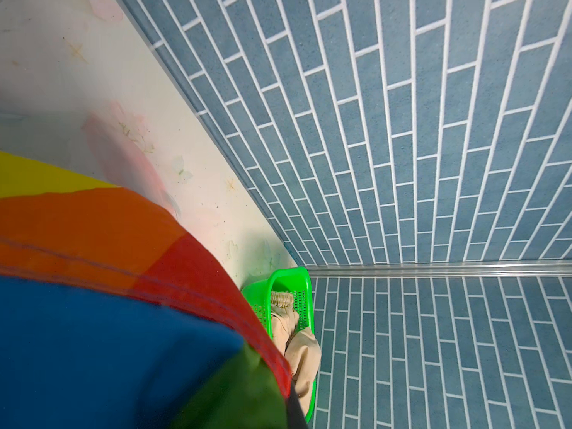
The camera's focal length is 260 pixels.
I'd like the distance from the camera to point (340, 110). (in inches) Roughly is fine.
20 inches
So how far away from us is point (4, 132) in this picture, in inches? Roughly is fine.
10 inches
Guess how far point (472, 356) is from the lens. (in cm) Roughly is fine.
68 centimetres
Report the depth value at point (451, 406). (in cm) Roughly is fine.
64 centimetres
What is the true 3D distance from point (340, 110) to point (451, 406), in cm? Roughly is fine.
72 centimetres
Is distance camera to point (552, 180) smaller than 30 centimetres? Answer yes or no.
no
